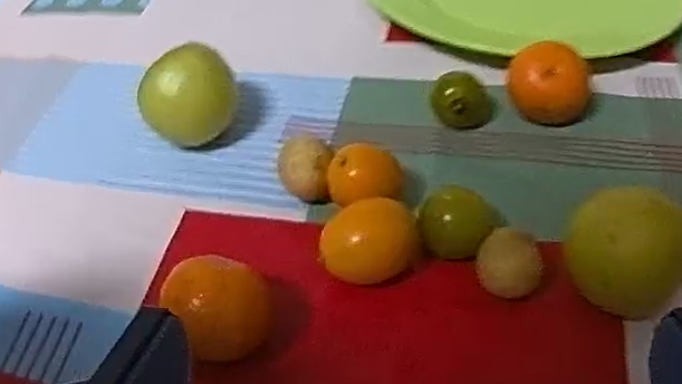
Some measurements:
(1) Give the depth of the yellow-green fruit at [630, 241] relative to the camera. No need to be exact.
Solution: The yellow-green fruit at [630, 241] sits about 0.23 metres away.
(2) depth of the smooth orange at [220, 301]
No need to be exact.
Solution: About 0.22 metres.
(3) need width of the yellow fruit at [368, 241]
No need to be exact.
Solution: That'd be about 0.04 metres.
